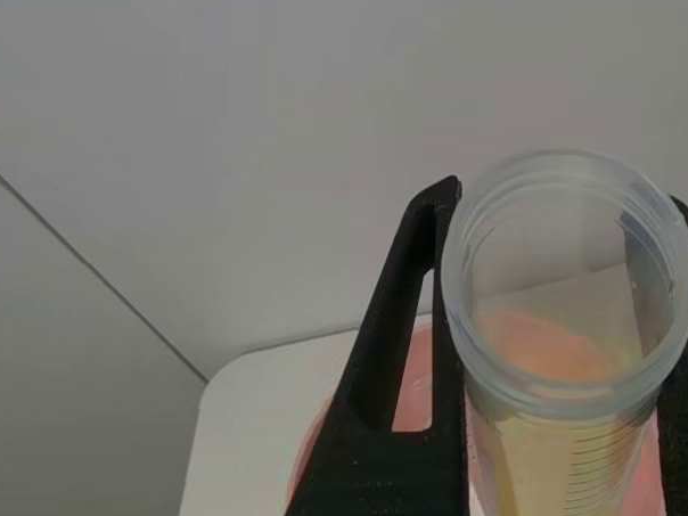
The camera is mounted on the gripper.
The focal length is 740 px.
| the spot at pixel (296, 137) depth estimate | 33.7 cm. |
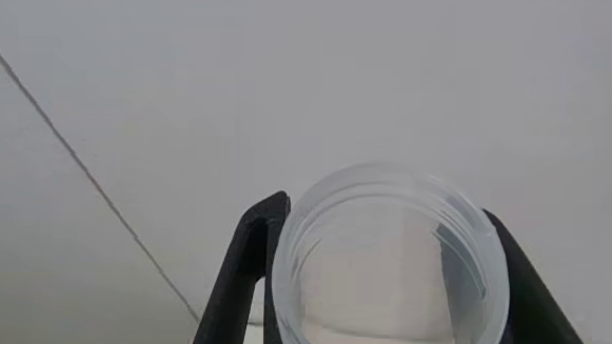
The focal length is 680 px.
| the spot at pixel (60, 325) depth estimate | 60.4 cm. |
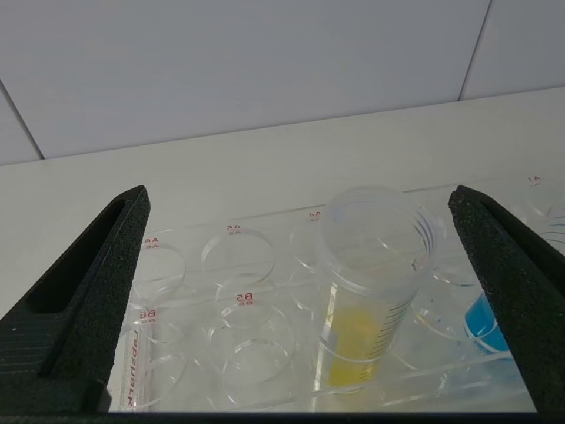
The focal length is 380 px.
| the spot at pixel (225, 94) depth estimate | 32.9 cm. |
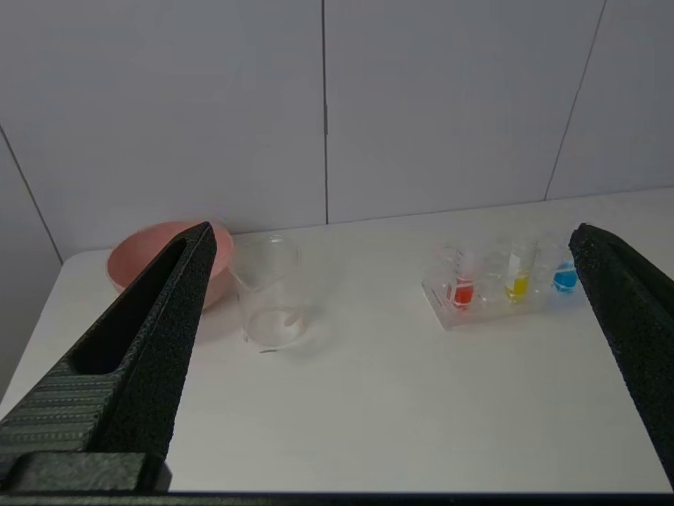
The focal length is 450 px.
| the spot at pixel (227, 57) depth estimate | 55.5 cm. |
